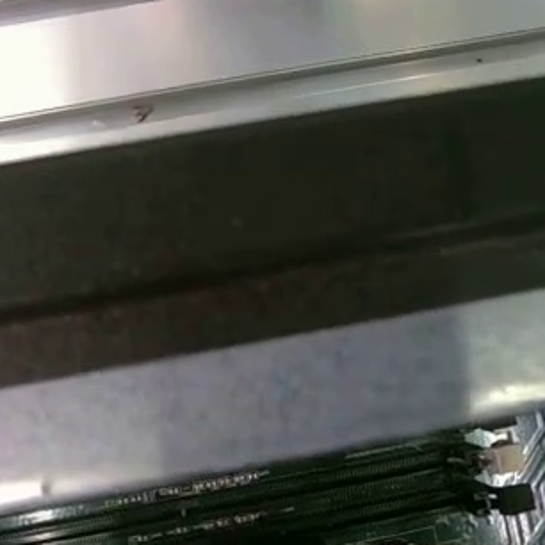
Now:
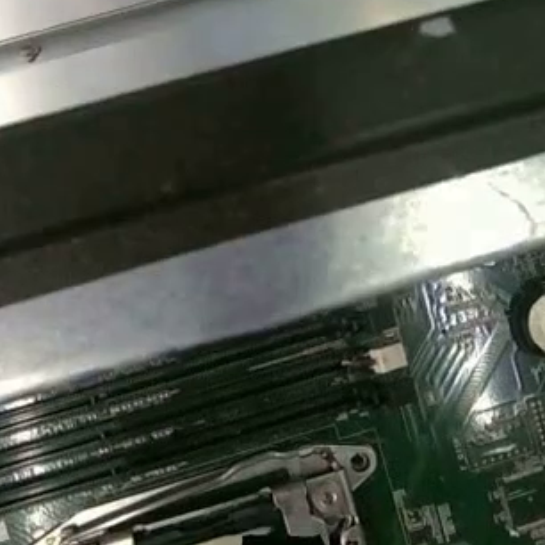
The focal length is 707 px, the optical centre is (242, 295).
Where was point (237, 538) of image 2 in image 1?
out of view
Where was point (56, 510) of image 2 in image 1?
out of view
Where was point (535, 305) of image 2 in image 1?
out of view
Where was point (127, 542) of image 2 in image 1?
out of view
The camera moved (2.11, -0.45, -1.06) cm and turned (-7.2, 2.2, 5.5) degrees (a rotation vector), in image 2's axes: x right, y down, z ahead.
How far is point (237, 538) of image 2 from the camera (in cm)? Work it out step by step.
Same point in image 1: out of view, so can't triangulate
Estimated depth: about 19.5 cm
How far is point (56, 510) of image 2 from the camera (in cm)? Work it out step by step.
Same point in image 1: out of view, so can't triangulate
Estimated depth: about 19.9 cm
